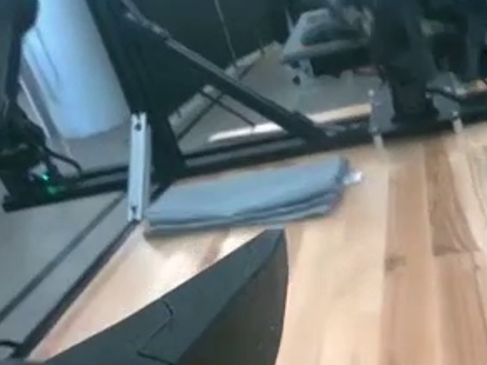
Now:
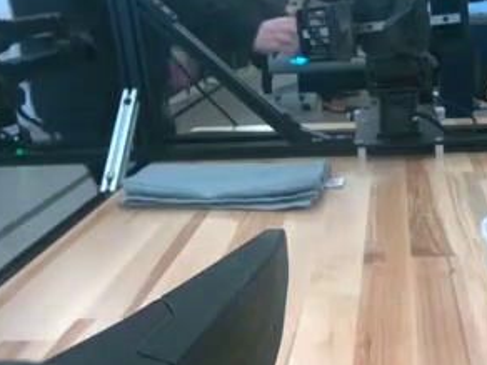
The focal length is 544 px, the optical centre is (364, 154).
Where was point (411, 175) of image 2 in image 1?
[430, 158]
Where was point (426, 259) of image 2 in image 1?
[448, 257]
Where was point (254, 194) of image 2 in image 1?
[272, 205]
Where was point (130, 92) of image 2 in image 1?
[139, 117]
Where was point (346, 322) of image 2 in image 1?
[368, 343]
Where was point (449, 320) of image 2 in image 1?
[474, 329]
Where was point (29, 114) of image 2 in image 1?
[52, 149]
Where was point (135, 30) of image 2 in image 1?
[131, 55]
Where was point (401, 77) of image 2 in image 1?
[407, 53]
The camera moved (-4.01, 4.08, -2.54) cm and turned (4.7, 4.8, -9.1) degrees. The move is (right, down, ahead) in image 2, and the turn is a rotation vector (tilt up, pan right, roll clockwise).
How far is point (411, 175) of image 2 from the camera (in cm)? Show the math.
In image 1: (430, 158)
Lens distortion: small
With the camera's turn undone = (430, 158) rotated by (-4.7, -4.8, 9.1) degrees = (379, 209)
Disparity in y = 209 - 175 = 34 px
Pixels from centre = 209 - 154 = 55 px
Depth = (focal length * move down - pixels from centre * move ahead) / disparity = (544 * 4.08 - 55 * (-2.54)) / 34 = (2219.52 - (-139.7)) / 34 = 2359.22 / 34 = 69.4 cm
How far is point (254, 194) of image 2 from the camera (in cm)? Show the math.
In image 1: (272, 205)
Lens distortion: small
With the camera's turn undone = (272, 205) rotated by (-4.7, -4.8, 9.1) degrees = (213, 232)
Disparity in x = 213 - 254 = -41 px
Pixels from centre = 213 - 364 = -151 px
Depth = (focal length * move right - pixels from centre * move ahead) / disparity = (544 * (-4.01) - (-151) * (-2.54)) / (-41) = (-2181.44 - 383.54) / (-41) = -2564.98 / (-41) = 62.6 cm
